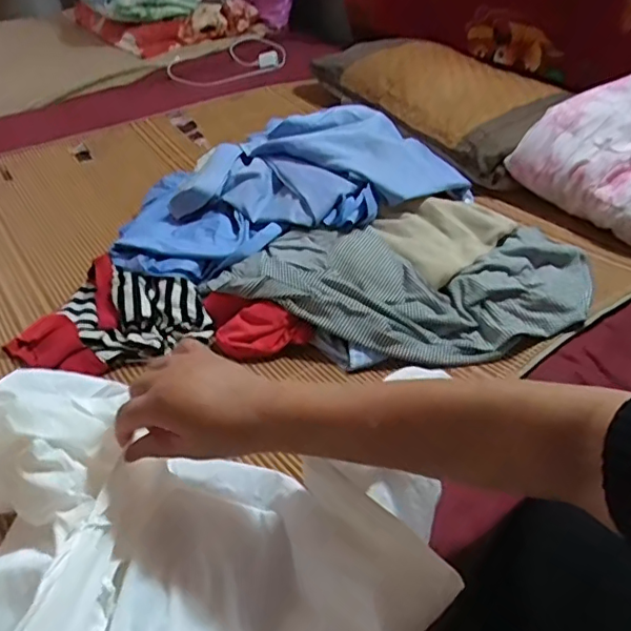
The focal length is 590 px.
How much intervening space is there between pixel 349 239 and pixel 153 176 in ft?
1.618

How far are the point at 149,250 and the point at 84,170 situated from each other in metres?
0.413

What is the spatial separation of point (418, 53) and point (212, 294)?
32.34 inches

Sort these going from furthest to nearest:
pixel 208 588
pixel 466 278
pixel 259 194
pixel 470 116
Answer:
pixel 470 116
pixel 259 194
pixel 466 278
pixel 208 588

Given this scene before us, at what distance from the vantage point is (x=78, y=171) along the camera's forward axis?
107.1 centimetres

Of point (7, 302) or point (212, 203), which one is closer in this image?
point (7, 302)

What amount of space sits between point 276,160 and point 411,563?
62.9 cm

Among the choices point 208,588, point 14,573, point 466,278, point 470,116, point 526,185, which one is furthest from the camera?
point 470,116

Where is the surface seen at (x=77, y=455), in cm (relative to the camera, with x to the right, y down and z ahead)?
(-18.8, 11.1, 46.1)

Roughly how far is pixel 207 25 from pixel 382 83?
79.6 cm

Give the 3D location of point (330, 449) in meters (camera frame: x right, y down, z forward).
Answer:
(0.011, 0.096, 0.421)

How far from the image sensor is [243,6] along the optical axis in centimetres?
176.0

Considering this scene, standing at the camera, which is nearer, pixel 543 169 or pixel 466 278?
pixel 466 278

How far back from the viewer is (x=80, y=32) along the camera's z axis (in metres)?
1.813

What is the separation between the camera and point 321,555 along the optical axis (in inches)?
17.25

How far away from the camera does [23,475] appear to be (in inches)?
17.46

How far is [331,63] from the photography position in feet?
4.111

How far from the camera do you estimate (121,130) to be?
118.0 centimetres

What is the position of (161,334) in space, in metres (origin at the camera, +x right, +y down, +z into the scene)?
(-0.178, 0.022, 0.675)

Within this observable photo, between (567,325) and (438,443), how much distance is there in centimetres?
36.1

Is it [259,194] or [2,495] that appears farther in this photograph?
[259,194]

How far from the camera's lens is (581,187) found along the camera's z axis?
0.859 metres

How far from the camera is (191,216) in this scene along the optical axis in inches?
33.13
